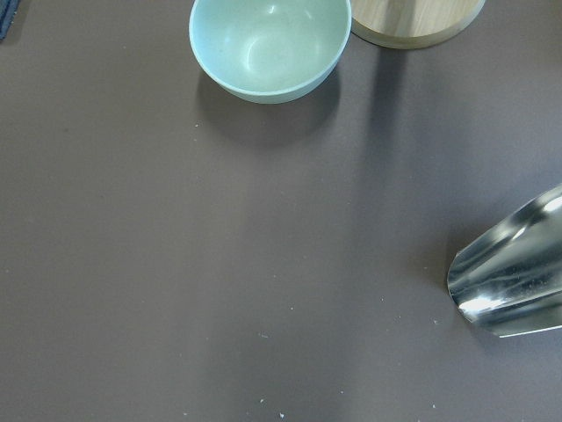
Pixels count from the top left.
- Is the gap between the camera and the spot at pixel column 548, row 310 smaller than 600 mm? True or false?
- true
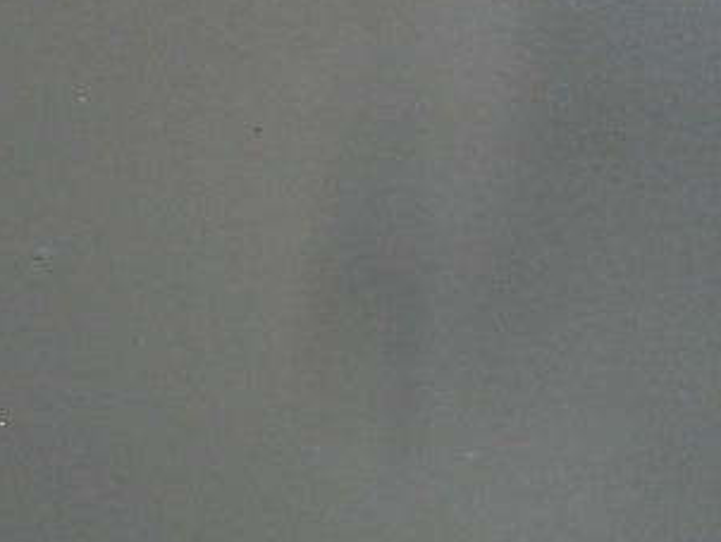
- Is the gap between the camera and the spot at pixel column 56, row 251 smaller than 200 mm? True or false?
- false
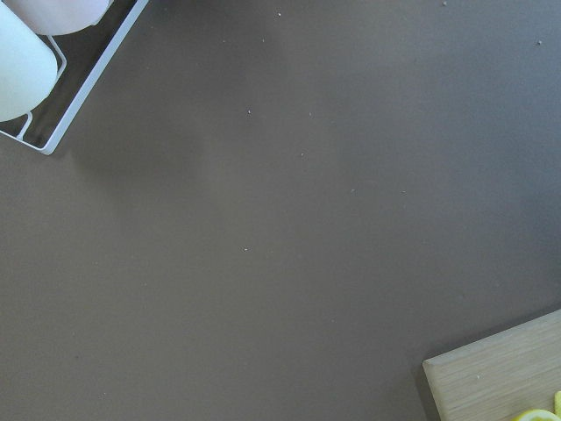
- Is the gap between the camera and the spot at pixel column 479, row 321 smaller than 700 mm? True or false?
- true
